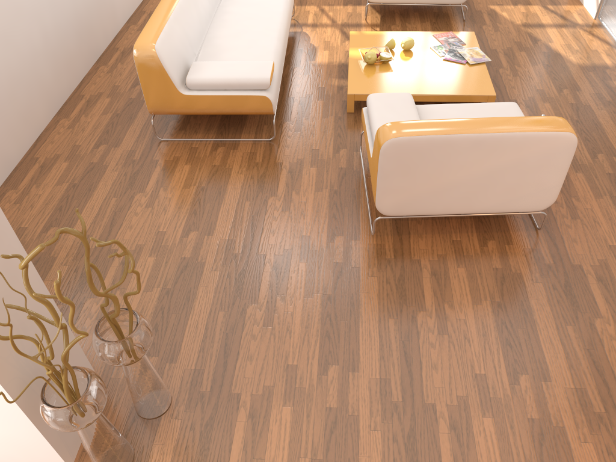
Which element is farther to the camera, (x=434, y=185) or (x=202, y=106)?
(x=202, y=106)

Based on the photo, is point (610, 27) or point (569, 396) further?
point (610, 27)

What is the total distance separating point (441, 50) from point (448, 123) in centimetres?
189

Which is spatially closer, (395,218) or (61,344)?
(61,344)

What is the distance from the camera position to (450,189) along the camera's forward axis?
8.55 ft

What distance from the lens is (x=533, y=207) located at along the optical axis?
2694 mm

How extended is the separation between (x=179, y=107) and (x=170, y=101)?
66 mm

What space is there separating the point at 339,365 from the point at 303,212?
1.01m

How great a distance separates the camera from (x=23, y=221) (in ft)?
9.98

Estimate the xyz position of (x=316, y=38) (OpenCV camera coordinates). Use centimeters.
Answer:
(8, -168, 465)

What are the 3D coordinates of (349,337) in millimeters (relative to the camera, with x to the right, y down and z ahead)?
(189, 482, 2410)

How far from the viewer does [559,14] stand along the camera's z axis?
486 centimetres

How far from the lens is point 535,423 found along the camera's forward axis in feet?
6.88

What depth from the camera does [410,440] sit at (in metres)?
2.06

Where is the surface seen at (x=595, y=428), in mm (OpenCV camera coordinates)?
(1118, 767, 2076)

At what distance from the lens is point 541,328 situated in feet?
7.92

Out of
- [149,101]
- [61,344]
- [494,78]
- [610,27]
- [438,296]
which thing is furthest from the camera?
[610,27]

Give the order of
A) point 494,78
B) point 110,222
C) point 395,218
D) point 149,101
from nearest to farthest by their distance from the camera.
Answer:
point 395,218 < point 110,222 < point 149,101 < point 494,78

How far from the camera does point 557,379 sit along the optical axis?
2.23 m

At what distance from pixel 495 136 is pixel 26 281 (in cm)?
195

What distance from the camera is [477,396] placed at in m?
2.19

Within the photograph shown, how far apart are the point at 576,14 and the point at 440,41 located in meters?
1.63

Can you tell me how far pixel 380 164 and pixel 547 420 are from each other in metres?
1.28
